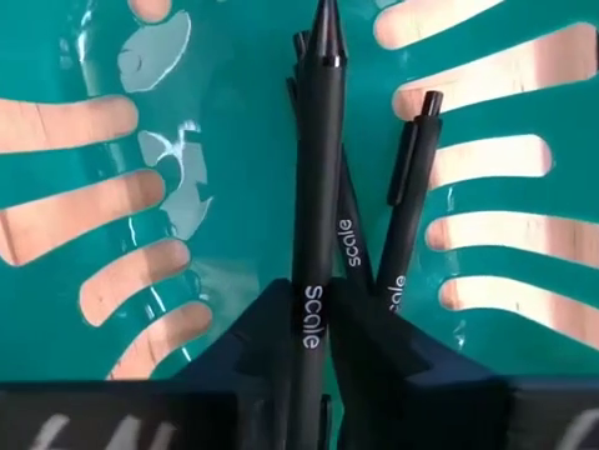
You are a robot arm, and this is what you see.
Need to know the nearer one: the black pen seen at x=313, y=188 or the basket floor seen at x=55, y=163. The black pen
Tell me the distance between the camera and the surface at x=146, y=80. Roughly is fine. 14 cm
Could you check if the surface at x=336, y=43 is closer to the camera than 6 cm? No
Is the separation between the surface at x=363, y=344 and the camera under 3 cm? No
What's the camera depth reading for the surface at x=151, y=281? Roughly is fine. 15 cm
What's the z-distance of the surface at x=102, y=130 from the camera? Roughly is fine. 14 cm
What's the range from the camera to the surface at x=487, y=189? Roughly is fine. 15 cm
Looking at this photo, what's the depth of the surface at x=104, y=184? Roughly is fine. 14 cm
